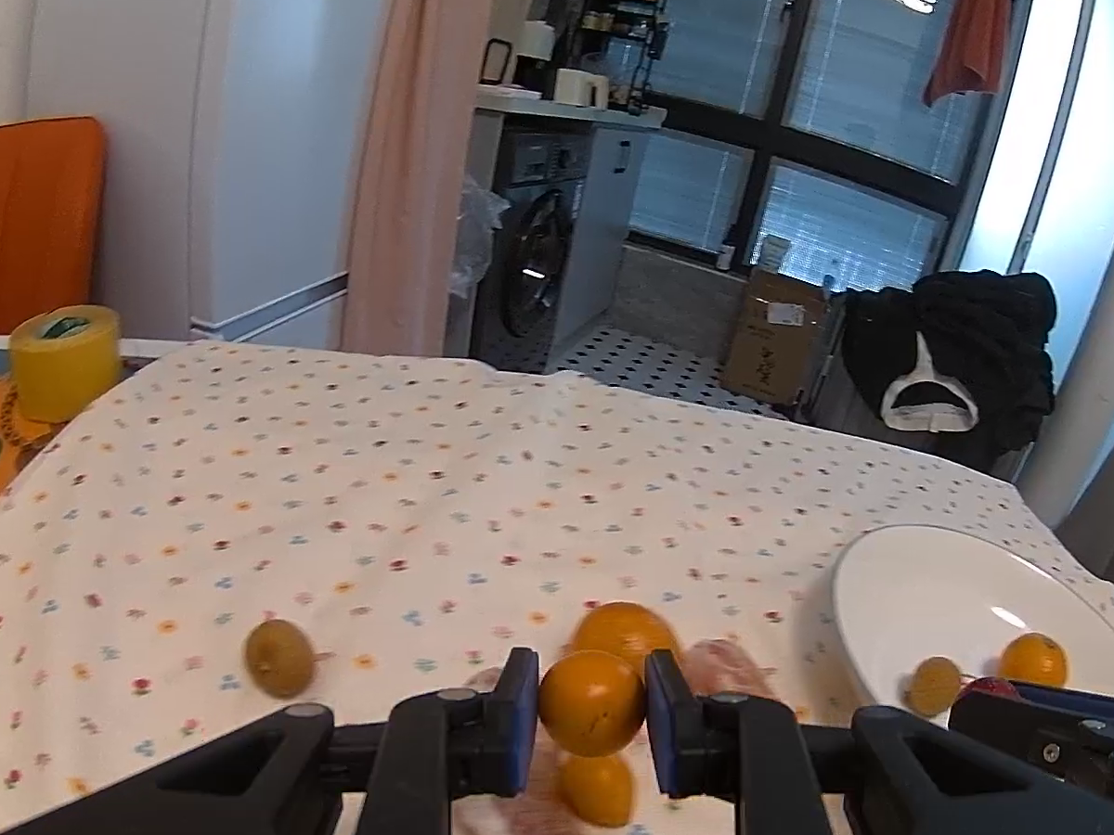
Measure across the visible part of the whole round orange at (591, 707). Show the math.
Physical size: about 2.3 cm
Opposite edges: (591, 649), (591, 757)
Apparent size = 757 - 649 = 108 px
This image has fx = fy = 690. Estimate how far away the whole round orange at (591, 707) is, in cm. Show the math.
Distance from the camera = focal length * physical size / apparent size = 690 * 2.3 / 108 = 14.7 cm
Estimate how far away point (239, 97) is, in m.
0.687
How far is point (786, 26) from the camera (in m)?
2.160
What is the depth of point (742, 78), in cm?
233.1
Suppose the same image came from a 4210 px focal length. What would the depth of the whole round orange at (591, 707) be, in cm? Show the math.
Distance from the camera = focal length * physical size / apparent size = 4210 * 2.3 / 108 = 89.7 cm
